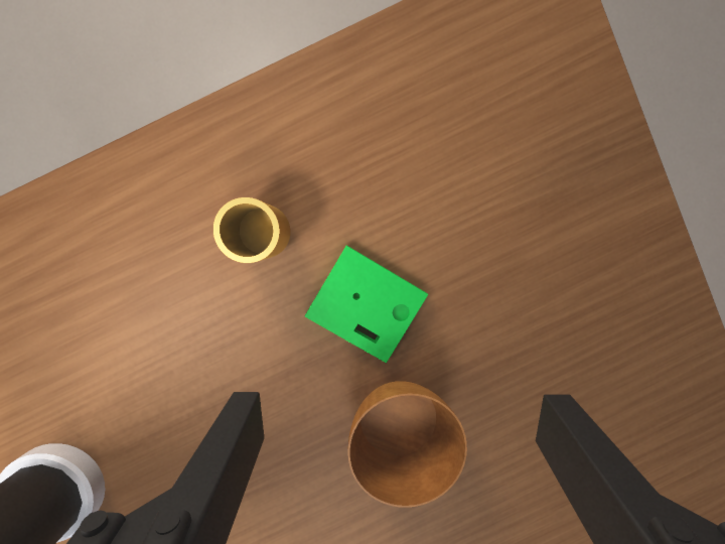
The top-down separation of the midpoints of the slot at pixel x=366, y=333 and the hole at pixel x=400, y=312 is 3.8 cm.
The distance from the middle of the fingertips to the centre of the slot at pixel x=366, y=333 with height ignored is 3.3 cm.
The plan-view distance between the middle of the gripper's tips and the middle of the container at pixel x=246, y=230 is 11.4 cm.
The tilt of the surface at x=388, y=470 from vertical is 16 deg.
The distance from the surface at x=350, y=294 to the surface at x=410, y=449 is 17.2 cm.
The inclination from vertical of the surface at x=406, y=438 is 90 deg.
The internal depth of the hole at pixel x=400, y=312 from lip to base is 0.4 cm.
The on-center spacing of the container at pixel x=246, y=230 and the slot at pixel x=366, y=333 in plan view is 13.7 cm.
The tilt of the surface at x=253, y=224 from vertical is 90 deg.
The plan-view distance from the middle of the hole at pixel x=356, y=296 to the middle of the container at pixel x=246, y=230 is 10.6 cm.
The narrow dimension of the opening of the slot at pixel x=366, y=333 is 0.8 cm.
